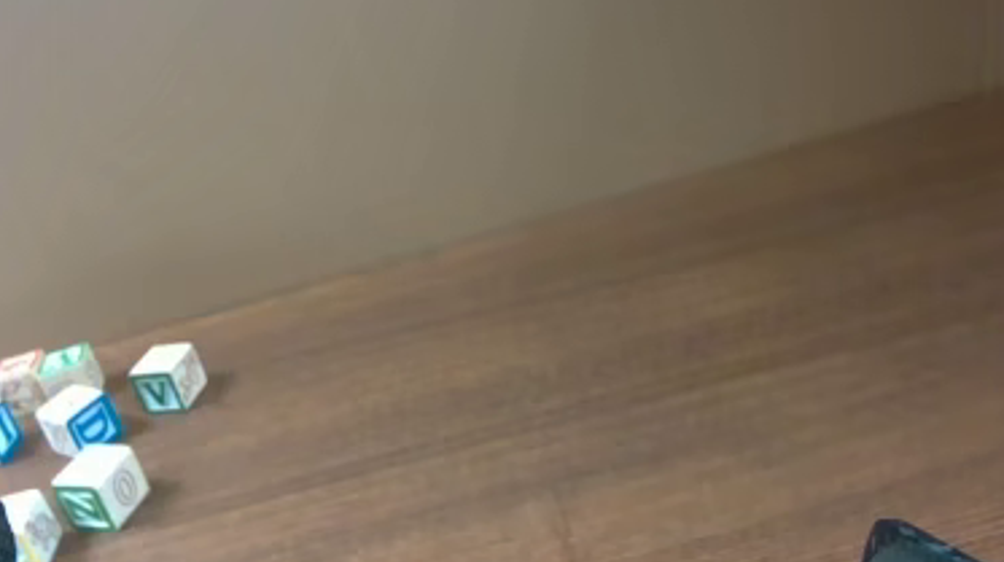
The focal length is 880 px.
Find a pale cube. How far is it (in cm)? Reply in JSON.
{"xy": [165, 377], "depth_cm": 51.6}
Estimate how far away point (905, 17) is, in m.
0.63
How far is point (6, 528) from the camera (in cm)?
9.5
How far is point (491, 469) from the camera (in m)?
0.41
